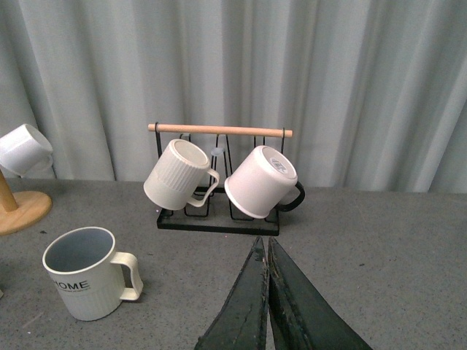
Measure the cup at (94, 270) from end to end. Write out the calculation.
True size ~ 11.9 cm
Endpoints: (72, 230), (115, 308)
Size in the image = sqrt((115 - 72)**2 + (308 - 230)**2) = 89 px
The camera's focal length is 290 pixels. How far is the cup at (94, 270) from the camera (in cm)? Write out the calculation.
Depth = focal length * true size / size in the image = 290 * 11.9 / 89 = 38.8 cm
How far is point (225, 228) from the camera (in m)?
0.53
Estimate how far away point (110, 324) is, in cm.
37.5
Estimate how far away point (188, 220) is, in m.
0.56
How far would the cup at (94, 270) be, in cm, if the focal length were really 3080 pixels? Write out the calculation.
Depth = focal length * true size / size in the image = 3080 * 11.9 / 89 = 411.8 cm
